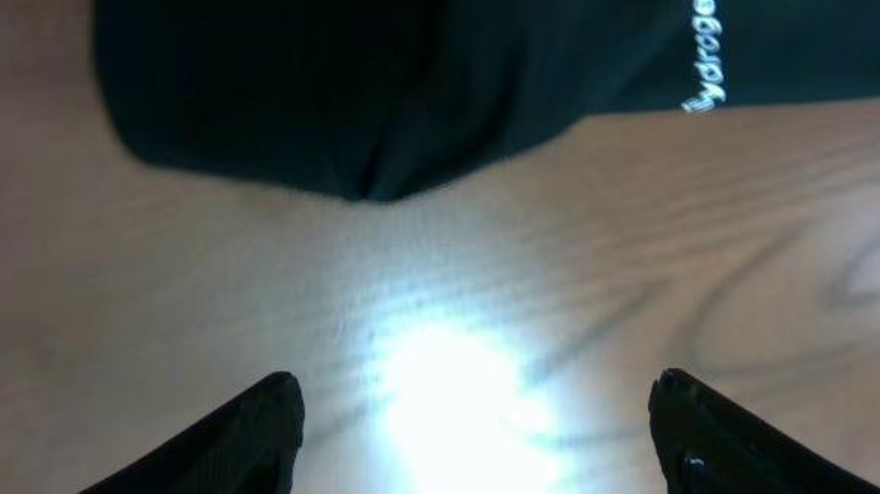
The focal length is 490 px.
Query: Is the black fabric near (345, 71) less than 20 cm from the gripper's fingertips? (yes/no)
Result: yes
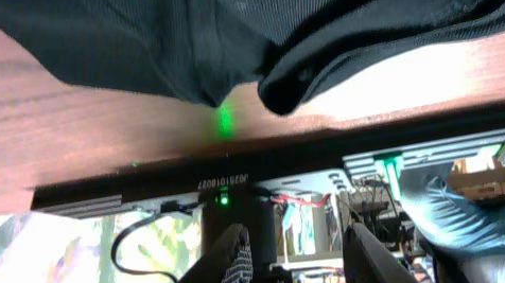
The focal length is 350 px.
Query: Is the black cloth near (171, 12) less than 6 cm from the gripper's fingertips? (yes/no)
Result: no
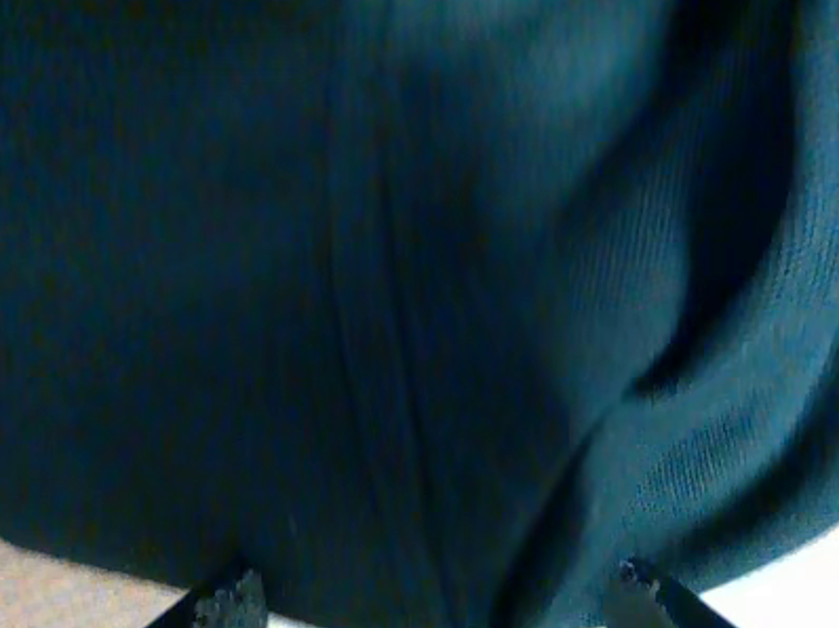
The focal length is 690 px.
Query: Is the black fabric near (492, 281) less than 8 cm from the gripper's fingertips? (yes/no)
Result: yes
